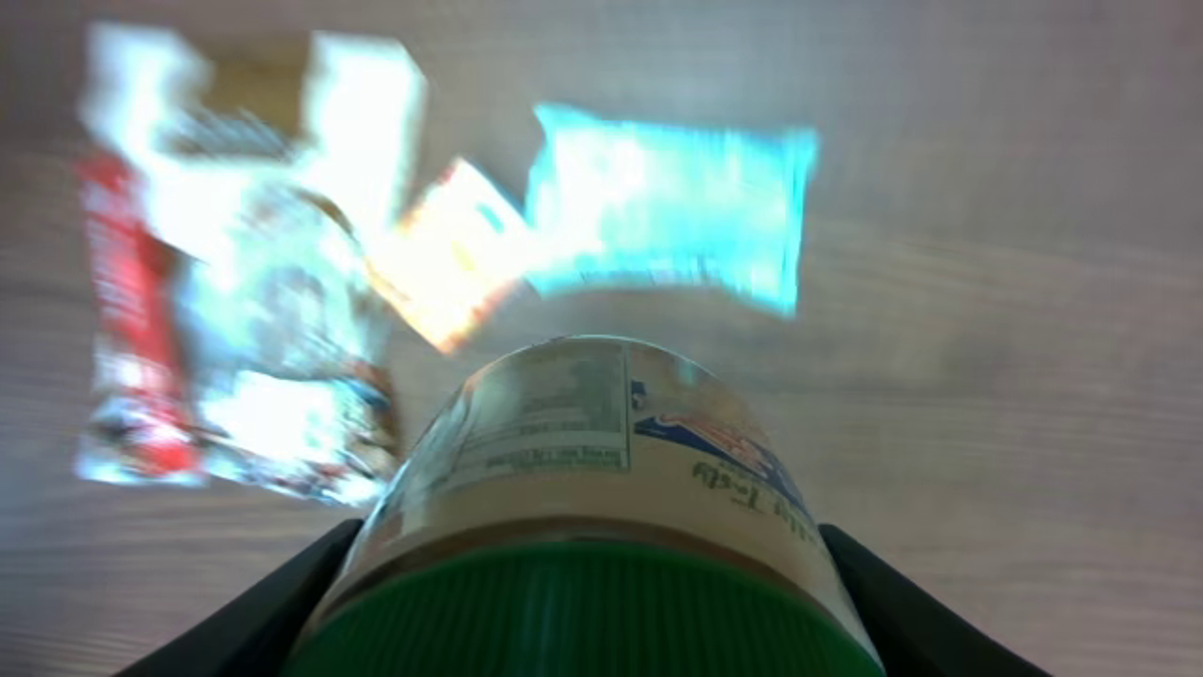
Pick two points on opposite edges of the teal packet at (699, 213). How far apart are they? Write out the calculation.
Real size ≈ 13.5 cm
Endpoints: (527, 197), (802, 223)
Size in the image = √((802 - 527)² + (223 - 197)²) = 276 px
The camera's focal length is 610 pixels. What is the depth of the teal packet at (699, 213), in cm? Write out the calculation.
Distance from the camera = focal length · real size / size in the image = 610 · 13.5 / 276 = 29.8 cm
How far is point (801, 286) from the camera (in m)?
0.301
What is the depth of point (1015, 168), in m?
0.286
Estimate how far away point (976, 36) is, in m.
0.277
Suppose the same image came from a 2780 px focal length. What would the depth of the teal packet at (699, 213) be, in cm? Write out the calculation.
Distance from the camera = focal length · real size / size in the image = 2780 · 13.5 / 276 = 136.0 cm
